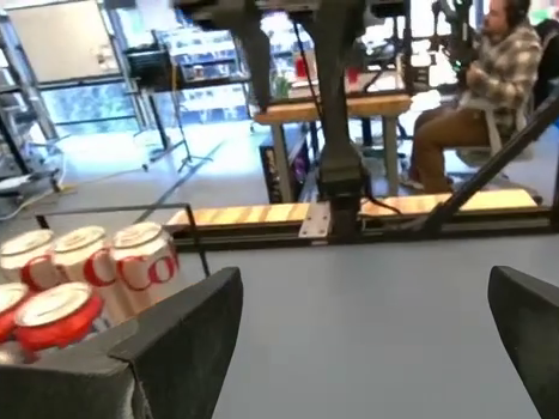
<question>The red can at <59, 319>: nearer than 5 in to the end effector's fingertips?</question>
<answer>no</answer>
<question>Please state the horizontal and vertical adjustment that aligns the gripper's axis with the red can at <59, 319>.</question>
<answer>left by 9.1 in, then down by 5.0 in</answer>
